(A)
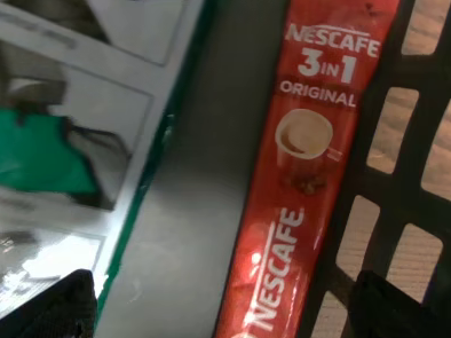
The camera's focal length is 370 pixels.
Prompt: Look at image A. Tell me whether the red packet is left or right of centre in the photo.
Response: right

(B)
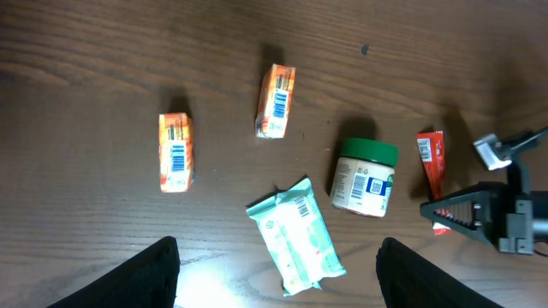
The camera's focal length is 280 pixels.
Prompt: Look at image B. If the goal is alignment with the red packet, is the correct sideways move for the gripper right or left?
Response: right

